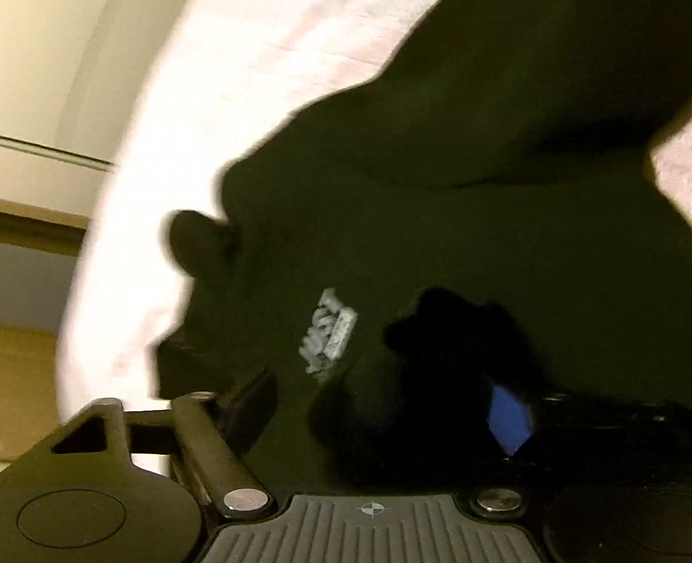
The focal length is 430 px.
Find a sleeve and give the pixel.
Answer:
(604, 4)

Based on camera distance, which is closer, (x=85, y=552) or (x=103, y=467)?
(x=85, y=552)

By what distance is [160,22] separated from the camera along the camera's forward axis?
4.338ft

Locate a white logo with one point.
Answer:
[329,330]

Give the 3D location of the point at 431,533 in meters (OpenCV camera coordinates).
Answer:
(0.011, 0.035, 0.051)

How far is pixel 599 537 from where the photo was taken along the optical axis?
0.04 meters

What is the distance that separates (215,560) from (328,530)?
0.02 meters

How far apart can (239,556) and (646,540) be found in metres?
0.06

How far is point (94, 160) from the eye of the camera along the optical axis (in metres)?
1.53

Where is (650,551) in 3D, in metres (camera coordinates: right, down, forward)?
(0.040, 0.037, 0.038)

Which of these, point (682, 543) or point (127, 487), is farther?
point (127, 487)

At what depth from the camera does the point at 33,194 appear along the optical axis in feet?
4.78

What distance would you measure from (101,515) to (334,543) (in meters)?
0.04

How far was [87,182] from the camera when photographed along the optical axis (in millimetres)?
1573

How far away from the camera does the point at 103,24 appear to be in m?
1.22

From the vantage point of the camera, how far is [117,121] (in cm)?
148.9

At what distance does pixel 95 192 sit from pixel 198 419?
1.91m

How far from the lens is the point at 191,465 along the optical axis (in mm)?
70
